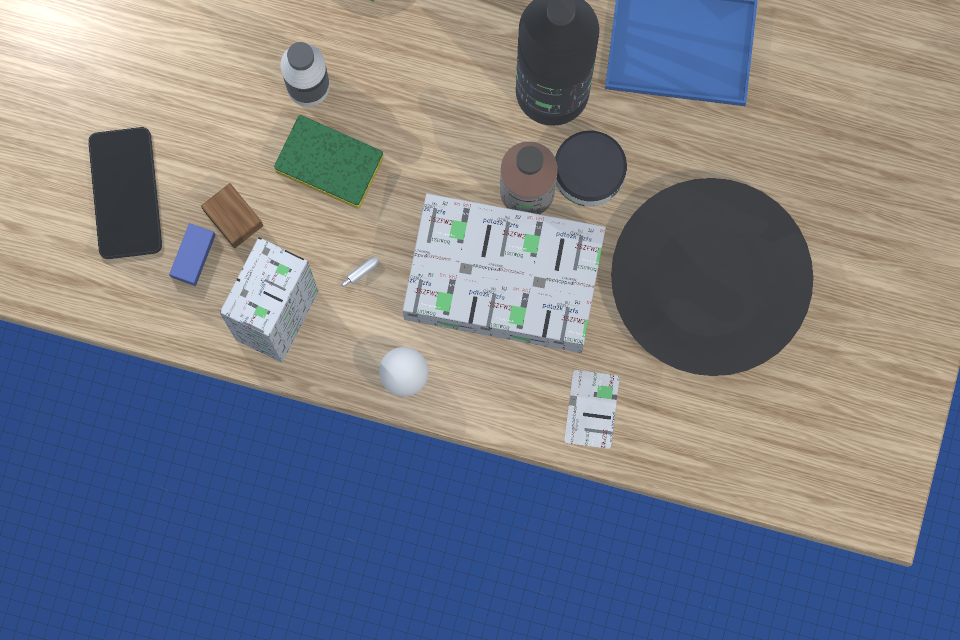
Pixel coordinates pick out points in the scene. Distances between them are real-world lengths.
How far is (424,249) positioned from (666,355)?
304 mm

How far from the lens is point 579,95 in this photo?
8.796 feet

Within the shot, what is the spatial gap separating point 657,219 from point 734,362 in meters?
0.190

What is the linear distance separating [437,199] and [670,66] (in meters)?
0.330

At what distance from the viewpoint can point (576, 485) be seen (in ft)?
10.947

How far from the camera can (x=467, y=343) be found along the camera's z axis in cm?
272.5

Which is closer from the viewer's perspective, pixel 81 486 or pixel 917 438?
pixel 917 438

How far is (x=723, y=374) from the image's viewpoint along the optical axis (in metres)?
2.693

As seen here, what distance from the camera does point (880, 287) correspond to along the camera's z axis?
2737 millimetres

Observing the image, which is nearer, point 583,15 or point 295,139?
point 583,15

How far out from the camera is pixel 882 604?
3306mm

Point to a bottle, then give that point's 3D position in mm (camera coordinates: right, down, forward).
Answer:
[305,74], at (-199, -280, 2677)

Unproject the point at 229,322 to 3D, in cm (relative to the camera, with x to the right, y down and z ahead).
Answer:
(-27.7, 0.3, 259.5)

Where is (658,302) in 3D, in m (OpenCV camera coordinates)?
(0.207, -0.020, 2.730)

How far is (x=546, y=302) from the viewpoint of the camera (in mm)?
2674

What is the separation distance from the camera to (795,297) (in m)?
2.717

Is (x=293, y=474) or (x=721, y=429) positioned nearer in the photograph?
(x=721, y=429)

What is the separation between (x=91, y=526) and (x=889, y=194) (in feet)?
4.126
